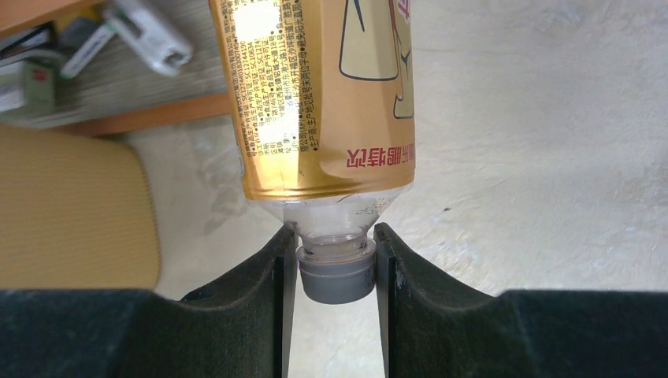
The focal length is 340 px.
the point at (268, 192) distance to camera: 11 centimetres
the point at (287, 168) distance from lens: 10 centimetres
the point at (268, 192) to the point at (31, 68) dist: 47 centimetres
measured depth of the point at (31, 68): 40 centimetres
